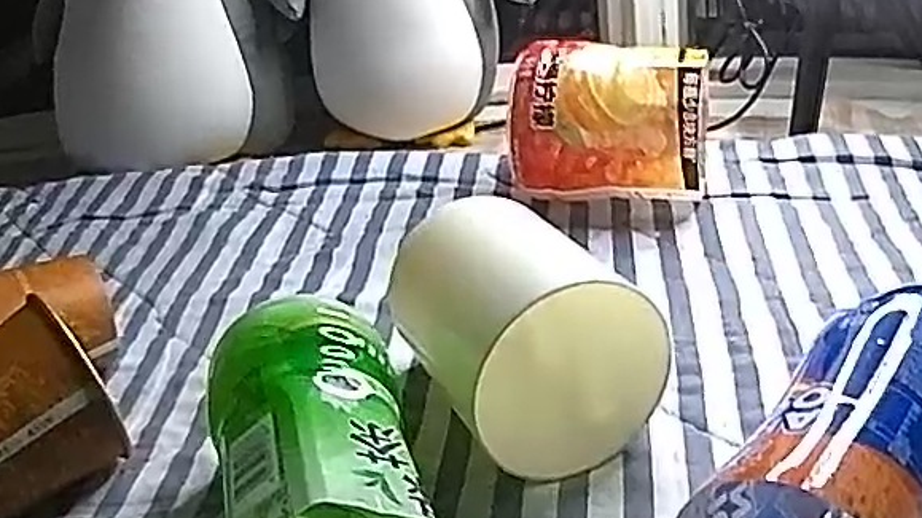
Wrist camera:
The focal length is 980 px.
Does the orange snack bag at pixel (612, 125) have a width larger than 9 inches? Reply YES or NO. NO
So in this shot, is the green bottle at pixel (325, 491) right or left of the blue-orange soda bottle at pixel (835, 483)? left
Measured from the camera, is the blue-orange soda bottle at pixel (835, 483) closer or farther than the orange snack bag at pixel (612, 125)? closer
What depth direction, closer to the camera or farther from it, takes the cream cup to the orange snack bag at pixel (612, 125)? farther
If the robot picked up the green bottle at pixel (325, 491), which horizontal direction would it need to carry it to reach the orange snack bag at pixel (612, 125)? right
